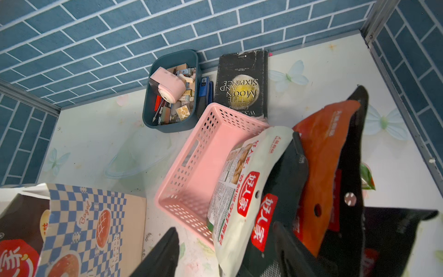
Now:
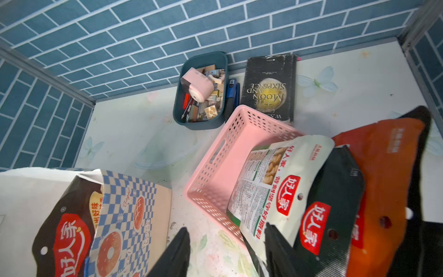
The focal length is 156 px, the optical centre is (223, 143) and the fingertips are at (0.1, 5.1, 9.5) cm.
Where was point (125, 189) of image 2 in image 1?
[83, 203]
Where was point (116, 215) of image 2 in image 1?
[70, 235]
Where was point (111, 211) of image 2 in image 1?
[62, 231]
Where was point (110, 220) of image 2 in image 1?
[62, 242]
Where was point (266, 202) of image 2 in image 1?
[230, 203]
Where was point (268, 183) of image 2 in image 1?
[234, 182]
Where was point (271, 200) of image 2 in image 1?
[234, 201]
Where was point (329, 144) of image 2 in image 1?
[288, 135]
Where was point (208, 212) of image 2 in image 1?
[181, 219]
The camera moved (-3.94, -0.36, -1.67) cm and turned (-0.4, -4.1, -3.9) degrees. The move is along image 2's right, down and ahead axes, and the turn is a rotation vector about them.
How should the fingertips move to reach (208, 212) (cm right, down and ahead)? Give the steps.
In image 1: (181, 219)
Lens distortion: small
Corrected for the turn = (181, 219) rotated by (0.4, 4.1, 3.9) degrees = (188, 214)
Disparity in x = 188 - 208 = -20 px
Pixels from centre = 188 - 223 = -35 px
Depth = (focal length · move right - pixels from centre · move ahead) / disparity = (156 · (-3.94) - (-35) · (-1.67)) / (-20) = (-614.64 - 58.45) / (-20) = -673.09 / (-20) = 33.7 cm
Right of the camera ≈ -3.3 cm
Down from the camera ≈ 13.9 cm
From the fingertips = (right, down, depth) - fingertips = (-3.3, 13.9, 33.7) - (0.1, 5.1, 9.5) = (-3.4, 8.8, 24.2) cm
Between the fingers? no
